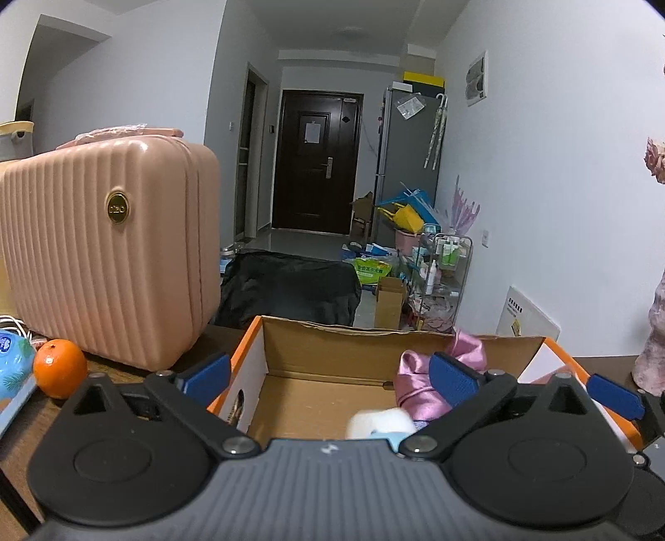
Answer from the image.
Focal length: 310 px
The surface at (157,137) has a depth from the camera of 8.9 in.
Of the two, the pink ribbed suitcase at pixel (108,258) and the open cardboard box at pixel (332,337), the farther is the open cardboard box.
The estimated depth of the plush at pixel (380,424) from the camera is 7.1 in.
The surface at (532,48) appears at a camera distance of 35.3 in.
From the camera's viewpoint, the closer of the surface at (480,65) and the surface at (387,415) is the surface at (387,415).
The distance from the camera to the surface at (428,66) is 108.0 in.
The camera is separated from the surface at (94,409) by 2.8 in.
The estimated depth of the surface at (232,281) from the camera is 42.5 in.
